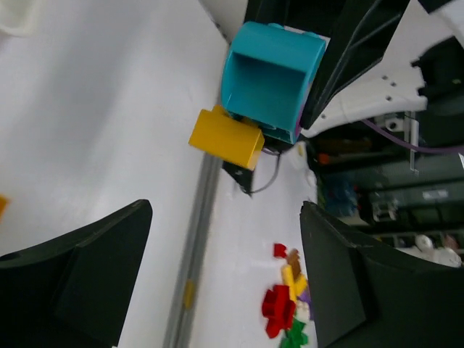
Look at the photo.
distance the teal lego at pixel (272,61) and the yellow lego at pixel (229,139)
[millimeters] I'd say 44 millimeters.
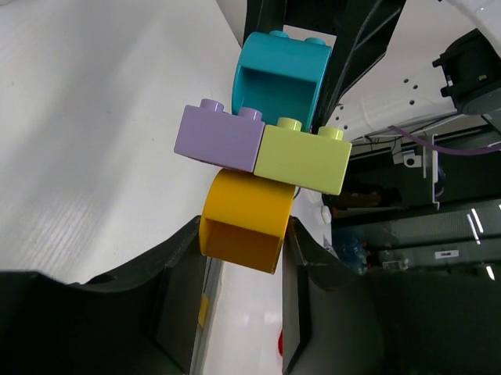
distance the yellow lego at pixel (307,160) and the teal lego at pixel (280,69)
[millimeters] I'd say 35 millimeters.
